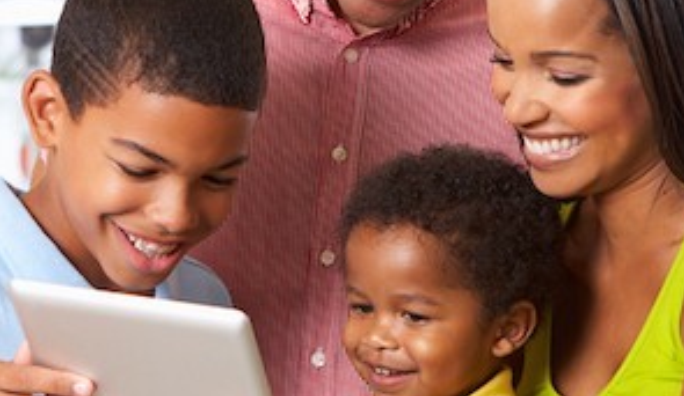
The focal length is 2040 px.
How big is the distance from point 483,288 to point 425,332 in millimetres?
79

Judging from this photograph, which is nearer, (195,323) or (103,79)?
(195,323)

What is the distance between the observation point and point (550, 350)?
200 cm

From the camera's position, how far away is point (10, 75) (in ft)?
35.5

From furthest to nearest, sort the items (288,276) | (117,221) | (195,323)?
(288,276) → (117,221) → (195,323)

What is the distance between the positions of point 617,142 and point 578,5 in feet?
0.41

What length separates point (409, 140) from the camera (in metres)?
2.28

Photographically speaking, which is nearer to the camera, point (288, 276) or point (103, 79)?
point (103, 79)

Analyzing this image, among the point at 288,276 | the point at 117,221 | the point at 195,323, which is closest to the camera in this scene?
the point at 195,323

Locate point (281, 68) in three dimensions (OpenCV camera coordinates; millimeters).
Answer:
(-66, -143, 2243)

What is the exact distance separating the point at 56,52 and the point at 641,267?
58 centimetres

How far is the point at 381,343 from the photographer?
2.01 meters

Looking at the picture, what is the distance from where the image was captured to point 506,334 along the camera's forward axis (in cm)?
199

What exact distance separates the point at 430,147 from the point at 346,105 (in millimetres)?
142

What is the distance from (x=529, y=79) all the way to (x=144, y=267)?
0.38m

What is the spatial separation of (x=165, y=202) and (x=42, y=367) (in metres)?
0.23

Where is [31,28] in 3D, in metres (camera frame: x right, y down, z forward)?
(-1.68, -0.91, 10.98)

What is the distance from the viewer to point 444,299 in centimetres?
199

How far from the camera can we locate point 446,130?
7.53 ft

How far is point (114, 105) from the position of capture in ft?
5.92

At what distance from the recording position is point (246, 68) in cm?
184

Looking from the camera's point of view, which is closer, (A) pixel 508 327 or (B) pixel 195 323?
(B) pixel 195 323

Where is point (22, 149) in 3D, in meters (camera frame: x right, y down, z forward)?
(-1.70, -0.26, 10.84)
